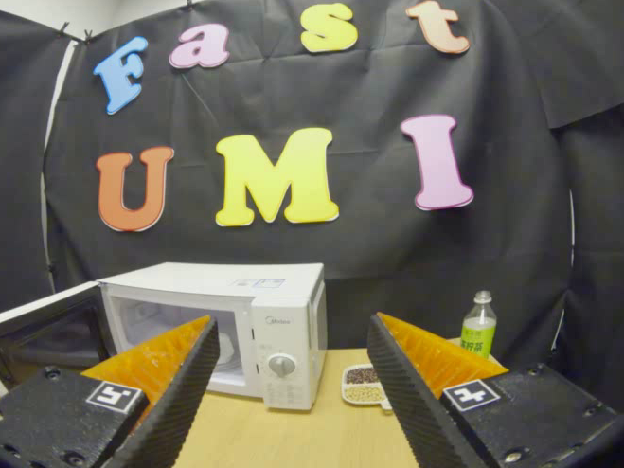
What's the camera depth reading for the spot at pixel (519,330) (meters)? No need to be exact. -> 0.78 m
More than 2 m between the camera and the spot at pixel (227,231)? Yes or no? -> no
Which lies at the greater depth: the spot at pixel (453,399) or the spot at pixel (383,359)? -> the spot at pixel (383,359)
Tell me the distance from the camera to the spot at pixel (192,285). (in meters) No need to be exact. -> 0.51 m
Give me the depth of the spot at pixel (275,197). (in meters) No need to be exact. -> 0.84 m
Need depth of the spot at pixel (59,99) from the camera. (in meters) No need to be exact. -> 0.85 m
